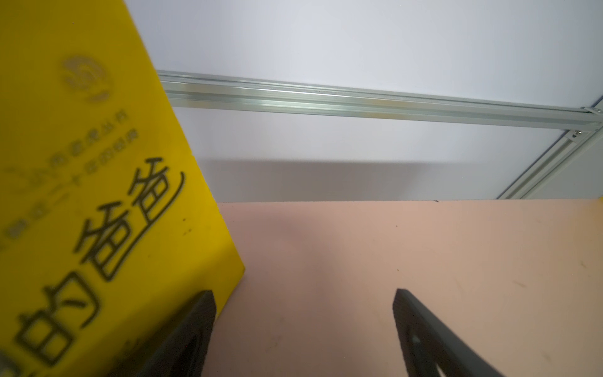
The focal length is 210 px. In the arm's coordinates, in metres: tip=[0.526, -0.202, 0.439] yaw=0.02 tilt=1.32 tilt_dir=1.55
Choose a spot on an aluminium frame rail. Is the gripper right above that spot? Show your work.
Aluminium frame rail: at (359, 101)
Going straight down, the gripper lands at: (295, 322)
Offset right in the image ≈ 0.086 m
Offset up in the image ≈ 0.266 m
Image right, in the arm's axes = (cos(yaw), sin(yaw)) = (cos(0.02), sin(0.02)) = (1.000, 0.020)
Image up, in the arm's axes = (-sin(yaw), cos(yaw)) = (-0.020, 1.000)
Move = offset right × image right + offset up × image up = 0.086 × (1.000, 0.020) + 0.266 × (-0.020, 1.000) = (0.081, 0.268) m
Target = tip + move = (0.526, -0.202) + (0.081, 0.268) = (0.607, 0.066) m
Distance to move = √(0.081² + 0.268²) = 0.280 m
Lined up (within 0.02 m)? 0.280 ≥ 0.02, so no
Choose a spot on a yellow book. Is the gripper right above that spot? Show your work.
Yellow book: at (82, 195)
Going straight down, the gripper lands at: (295, 322)
Offset right in the image ≈ -0.063 m
Offset up in the image ≈ -0.001 m
Image right, in the arm's axes = (cos(yaw), sin(yaw)) = (cos(0.02), sin(0.02)) = (1.000, 0.020)
Image up, in the arm's axes = (-sin(yaw), cos(yaw)) = (-0.020, 1.000)
Move = offset right × image right + offset up × image up = -0.063 × (1.000, 0.020) + (-0.001) × (-0.020, 1.000) = (-0.063, -0.002) m
Target = tip + move = (0.526, -0.202) + (-0.063, -0.002) = (0.463, -0.204) m
Distance to move = √((-0.063)² + (-0.002)²) = 0.063 m
Lined up (within 0.02 m)? 0.063 ≥ 0.02, so no
